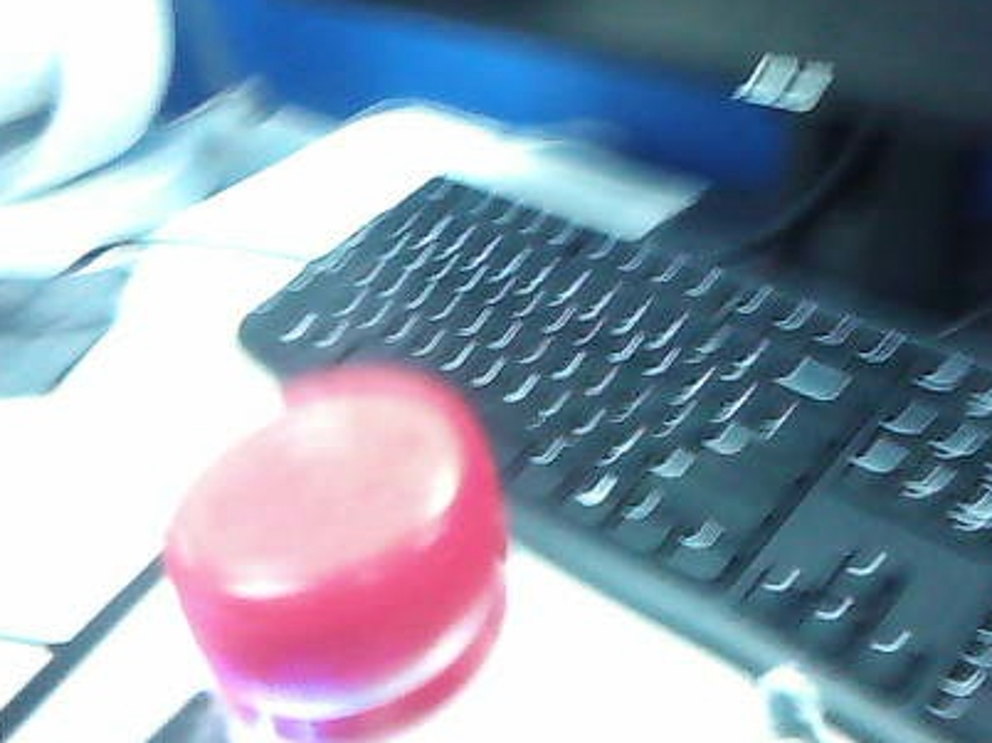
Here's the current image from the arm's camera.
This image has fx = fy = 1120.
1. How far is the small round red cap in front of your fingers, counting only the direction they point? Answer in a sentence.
It's 0.3in.
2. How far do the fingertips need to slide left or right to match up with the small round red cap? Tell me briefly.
Should be 0.5in to the left.
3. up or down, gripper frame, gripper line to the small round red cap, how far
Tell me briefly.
Looks like 0.4in up.
